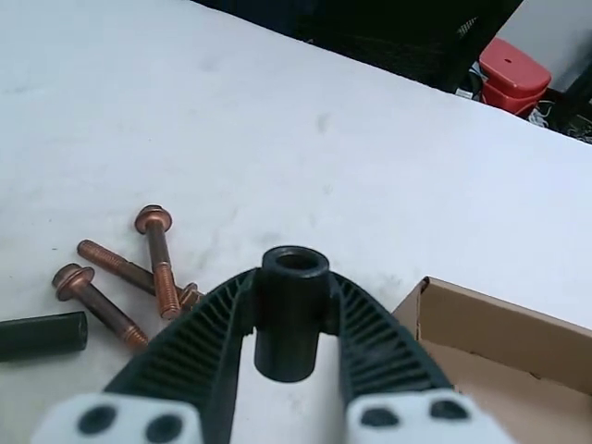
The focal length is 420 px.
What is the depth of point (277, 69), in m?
0.43
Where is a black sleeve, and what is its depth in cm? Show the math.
Location: (294, 310)
Opposite edges: (296, 246), (296, 381)
Apparent size = 381 - 246 = 135 px
True size ≈ 4.2 cm
Depth = focal length × true size / apparent size = 420 × 4.2 / 135 = 13.1 cm
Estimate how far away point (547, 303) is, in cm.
31.1
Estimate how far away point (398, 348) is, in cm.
9.6
